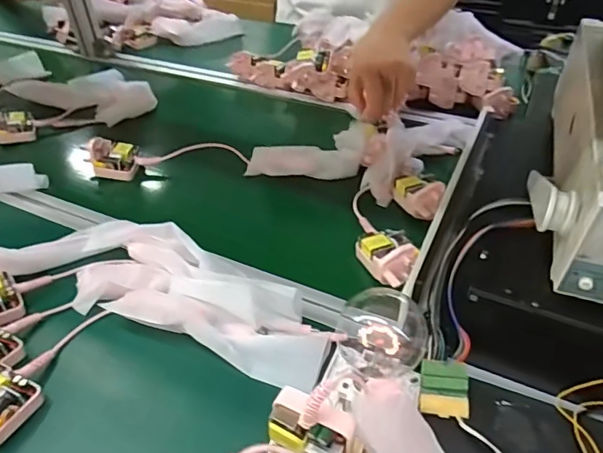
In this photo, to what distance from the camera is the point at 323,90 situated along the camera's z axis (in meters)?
0.871

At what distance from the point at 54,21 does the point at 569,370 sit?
4.205ft

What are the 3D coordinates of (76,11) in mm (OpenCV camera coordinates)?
(-483, -459, 1035)

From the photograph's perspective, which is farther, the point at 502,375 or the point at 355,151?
the point at 355,151

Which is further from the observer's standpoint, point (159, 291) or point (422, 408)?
point (159, 291)

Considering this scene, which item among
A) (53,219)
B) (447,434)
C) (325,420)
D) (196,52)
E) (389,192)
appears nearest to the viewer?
(325,420)

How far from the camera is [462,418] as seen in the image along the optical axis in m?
0.424

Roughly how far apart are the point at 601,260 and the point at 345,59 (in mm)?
634

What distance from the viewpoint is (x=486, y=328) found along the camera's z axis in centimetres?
44.2

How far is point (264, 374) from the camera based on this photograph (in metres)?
0.471

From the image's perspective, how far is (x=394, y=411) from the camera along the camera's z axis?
13.77 inches

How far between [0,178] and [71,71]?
52.9 cm

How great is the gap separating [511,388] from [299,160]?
42.6cm

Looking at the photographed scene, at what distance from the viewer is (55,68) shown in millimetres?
1095

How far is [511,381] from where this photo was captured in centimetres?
42.8

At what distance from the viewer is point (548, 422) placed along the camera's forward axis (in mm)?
423

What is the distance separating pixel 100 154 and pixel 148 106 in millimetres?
181

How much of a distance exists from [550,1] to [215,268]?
99.78 inches

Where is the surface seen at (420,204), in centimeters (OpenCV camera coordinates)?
(14.9, -2.7, 61.8)

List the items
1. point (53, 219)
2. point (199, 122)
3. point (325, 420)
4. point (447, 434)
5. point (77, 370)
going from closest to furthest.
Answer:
point (325, 420)
point (447, 434)
point (77, 370)
point (53, 219)
point (199, 122)

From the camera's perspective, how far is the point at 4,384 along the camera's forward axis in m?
0.430

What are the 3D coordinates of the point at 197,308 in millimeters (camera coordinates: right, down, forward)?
(-109, 85, 496)
